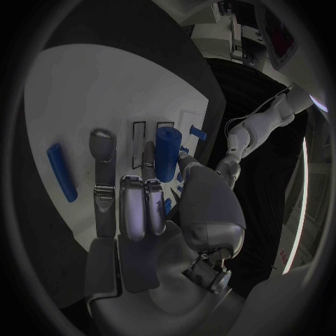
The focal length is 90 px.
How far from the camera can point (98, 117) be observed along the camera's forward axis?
81 millimetres

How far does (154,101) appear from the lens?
0.129 m

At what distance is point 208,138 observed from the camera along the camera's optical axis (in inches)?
17.13

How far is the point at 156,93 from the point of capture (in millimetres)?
124

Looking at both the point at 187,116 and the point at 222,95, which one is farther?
the point at 222,95

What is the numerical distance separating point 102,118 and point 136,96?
49 mm

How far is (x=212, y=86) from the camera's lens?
264 millimetres

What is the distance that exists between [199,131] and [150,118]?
13.6 centimetres

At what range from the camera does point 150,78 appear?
10.8cm

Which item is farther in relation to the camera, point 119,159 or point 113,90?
point 119,159

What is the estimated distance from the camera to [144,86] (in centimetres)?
10.7

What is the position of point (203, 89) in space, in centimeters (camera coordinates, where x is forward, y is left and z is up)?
(22.6, -10.9, 18.0)

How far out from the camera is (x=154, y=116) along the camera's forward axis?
140mm

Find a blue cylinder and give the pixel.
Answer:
(167, 153)

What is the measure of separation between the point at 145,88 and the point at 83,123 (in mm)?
84

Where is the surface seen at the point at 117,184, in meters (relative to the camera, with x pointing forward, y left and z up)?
(0.134, 0.074, -0.021)

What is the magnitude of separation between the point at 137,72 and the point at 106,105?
0.169 feet

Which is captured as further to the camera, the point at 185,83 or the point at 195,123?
the point at 195,123
